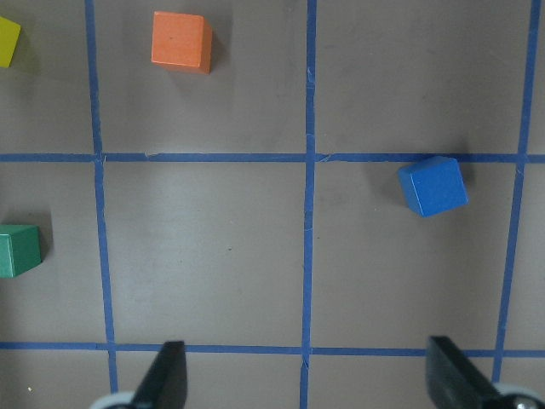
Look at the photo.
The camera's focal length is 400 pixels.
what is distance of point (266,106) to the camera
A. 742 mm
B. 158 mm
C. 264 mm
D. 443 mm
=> D.
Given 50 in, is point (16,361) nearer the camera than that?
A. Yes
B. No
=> A.
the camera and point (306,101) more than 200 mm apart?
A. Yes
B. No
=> A.
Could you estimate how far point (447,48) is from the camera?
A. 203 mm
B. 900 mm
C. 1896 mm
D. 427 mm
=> D.
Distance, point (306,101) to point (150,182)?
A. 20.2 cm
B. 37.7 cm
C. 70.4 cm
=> A.
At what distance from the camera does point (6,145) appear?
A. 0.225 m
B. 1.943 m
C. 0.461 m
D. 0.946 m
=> C.
